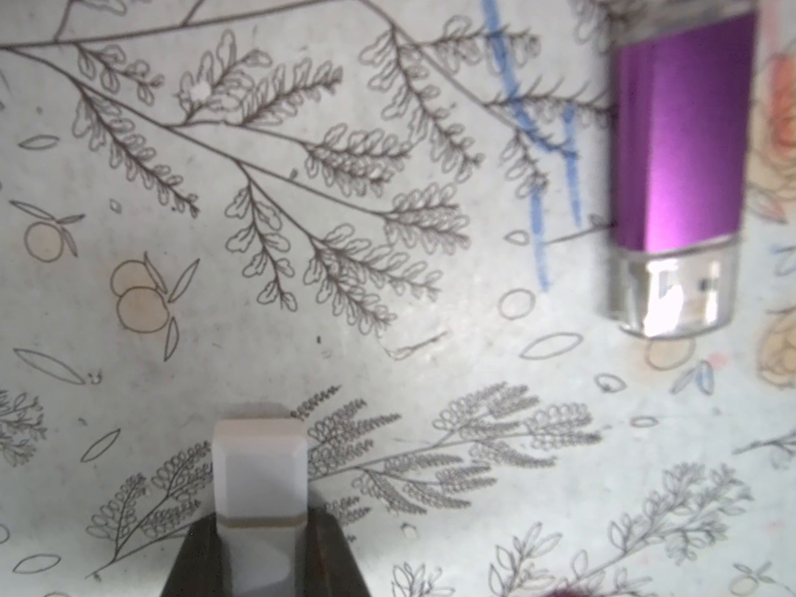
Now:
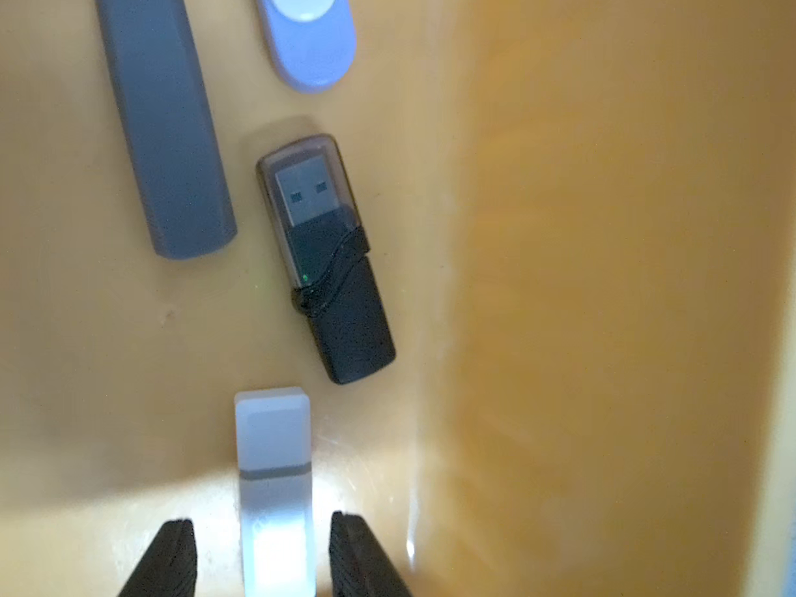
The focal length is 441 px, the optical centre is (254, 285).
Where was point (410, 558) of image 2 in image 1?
out of view
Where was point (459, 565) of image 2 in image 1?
out of view
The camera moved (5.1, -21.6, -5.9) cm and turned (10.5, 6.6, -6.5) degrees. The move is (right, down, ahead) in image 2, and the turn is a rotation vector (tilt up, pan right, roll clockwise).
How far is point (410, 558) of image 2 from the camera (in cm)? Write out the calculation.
Match in image 1: out of view, so can't triangulate
Depth by eye ≈ 11.9 cm
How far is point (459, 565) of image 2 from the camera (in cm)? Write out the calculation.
Match in image 1: out of view, so can't triangulate
Depth by eye ≈ 11.9 cm
